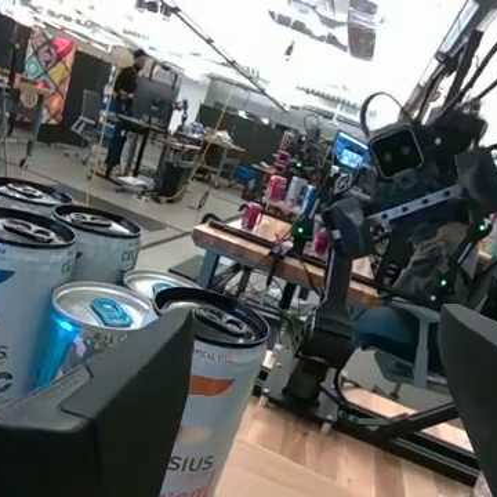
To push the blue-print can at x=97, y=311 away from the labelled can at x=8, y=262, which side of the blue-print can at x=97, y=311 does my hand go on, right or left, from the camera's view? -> Left.
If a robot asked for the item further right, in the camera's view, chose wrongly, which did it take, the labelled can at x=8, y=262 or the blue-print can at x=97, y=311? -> The labelled can.
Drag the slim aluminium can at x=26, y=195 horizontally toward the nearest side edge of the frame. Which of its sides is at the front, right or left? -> Left.
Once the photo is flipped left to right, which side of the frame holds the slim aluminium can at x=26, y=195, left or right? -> Right.
